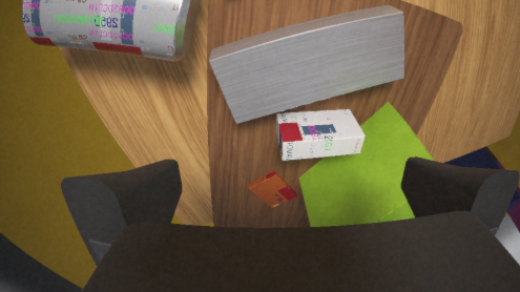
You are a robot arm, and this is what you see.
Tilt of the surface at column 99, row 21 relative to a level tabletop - 4°
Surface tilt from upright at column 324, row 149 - 90°
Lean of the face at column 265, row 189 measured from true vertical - 90°
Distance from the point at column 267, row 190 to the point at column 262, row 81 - 161 mm
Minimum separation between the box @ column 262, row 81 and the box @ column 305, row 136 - 18 mm
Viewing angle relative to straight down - 42°
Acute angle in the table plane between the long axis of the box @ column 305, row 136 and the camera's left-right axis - 2°
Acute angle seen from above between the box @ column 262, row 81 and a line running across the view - 17°
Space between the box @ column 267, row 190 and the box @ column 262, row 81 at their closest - 98 mm
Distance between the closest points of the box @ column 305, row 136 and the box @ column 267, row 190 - 61 mm
